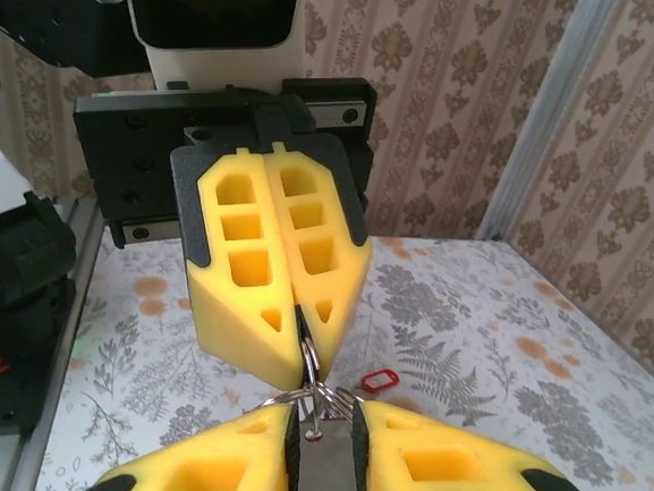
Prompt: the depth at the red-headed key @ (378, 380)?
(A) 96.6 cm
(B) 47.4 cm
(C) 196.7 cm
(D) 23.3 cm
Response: (B)

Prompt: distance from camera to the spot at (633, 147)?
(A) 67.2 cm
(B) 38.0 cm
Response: (A)

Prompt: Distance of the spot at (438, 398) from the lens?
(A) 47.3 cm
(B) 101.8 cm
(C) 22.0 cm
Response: (A)

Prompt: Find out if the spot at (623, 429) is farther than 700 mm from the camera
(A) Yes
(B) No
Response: (B)

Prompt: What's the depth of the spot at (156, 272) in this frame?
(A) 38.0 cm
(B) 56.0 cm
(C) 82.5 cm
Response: (B)

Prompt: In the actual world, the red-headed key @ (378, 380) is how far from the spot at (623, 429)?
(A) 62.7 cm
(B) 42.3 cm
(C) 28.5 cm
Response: (C)

